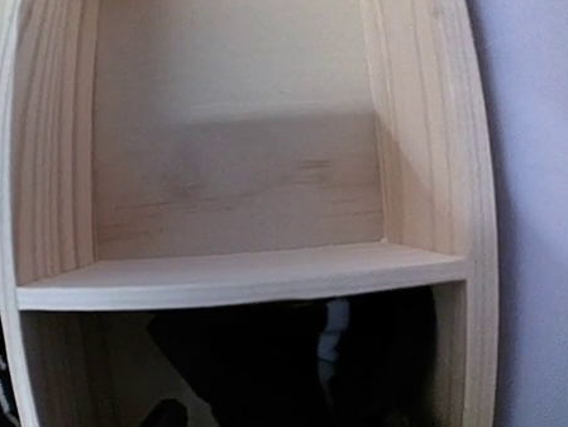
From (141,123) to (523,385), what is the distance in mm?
110

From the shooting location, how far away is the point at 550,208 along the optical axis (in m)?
0.060

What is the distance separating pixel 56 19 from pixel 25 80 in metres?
0.022

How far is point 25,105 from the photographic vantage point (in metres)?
0.070

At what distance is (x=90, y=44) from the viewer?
4.11 inches

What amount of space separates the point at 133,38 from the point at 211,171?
45mm

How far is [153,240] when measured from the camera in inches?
4.40

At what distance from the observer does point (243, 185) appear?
11.3 centimetres

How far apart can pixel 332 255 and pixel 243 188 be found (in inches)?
1.26

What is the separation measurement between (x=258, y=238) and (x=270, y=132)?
0.094 ft

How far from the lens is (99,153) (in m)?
0.110

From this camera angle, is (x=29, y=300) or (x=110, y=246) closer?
(x=29, y=300)

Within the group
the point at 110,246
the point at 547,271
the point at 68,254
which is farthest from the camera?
the point at 110,246

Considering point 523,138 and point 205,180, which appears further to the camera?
point 205,180

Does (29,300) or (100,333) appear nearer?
(29,300)

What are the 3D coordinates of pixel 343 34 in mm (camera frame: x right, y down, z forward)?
(17, -51, 115)

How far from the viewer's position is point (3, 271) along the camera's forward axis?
6.5cm

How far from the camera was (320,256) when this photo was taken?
0.094 m

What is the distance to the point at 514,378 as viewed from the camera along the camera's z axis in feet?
0.228

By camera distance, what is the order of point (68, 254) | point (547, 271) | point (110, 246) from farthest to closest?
point (110, 246)
point (68, 254)
point (547, 271)

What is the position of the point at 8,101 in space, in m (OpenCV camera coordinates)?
(-0.050, -0.020, 0.065)

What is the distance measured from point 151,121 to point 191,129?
0.012 metres

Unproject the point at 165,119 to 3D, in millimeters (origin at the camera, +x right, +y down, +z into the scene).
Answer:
(-32, -25, 112)
